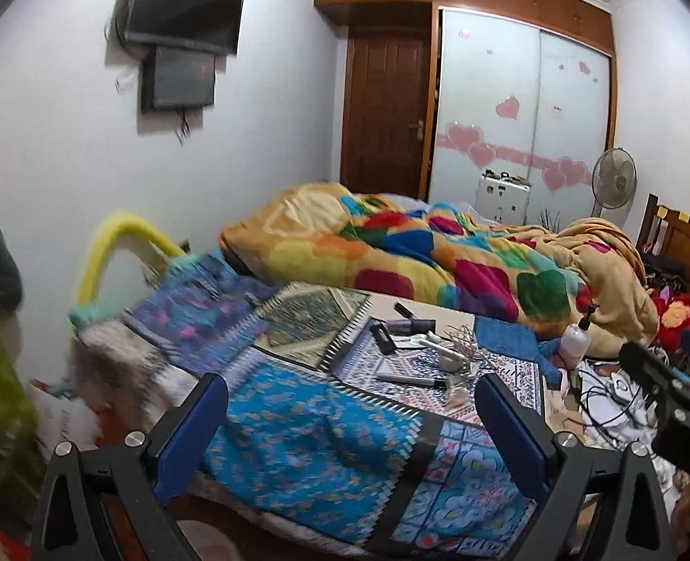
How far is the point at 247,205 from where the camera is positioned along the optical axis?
1.824 m

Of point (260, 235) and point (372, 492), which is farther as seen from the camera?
point (260, 235)

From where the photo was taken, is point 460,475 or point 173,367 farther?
point 173,367

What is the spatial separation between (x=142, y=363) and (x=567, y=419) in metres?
0.704

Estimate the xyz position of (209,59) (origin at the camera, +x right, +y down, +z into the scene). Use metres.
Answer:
(-0.657, -1.068, 1.027)

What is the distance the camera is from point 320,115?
2.468 m

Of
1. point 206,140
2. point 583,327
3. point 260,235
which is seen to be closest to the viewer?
point 583,327

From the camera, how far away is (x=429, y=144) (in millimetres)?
2055

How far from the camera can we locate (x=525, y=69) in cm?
152.5

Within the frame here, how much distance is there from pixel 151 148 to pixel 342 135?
2187 millimetres

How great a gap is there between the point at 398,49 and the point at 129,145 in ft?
8.507

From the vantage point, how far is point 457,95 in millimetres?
1817

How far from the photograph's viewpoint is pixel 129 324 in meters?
0.446

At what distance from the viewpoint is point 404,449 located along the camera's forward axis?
1.041 feet

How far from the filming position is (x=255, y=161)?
1.783 metres

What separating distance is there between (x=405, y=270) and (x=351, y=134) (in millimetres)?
2574

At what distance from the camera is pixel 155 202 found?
1.121m

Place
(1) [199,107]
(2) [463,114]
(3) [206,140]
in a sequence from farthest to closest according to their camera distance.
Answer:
1. (2) [463,114]
2. (3) [206,140]
3. (1) [199,107]

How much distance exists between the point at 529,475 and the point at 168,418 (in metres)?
0.122

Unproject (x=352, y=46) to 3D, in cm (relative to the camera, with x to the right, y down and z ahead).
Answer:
(6.3, -239.7, 236.1)

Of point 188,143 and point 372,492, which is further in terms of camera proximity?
point 188,143

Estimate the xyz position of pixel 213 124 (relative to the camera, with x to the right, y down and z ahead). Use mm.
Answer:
(-703, -839, 1323)

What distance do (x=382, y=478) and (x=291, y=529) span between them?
0.488 feet
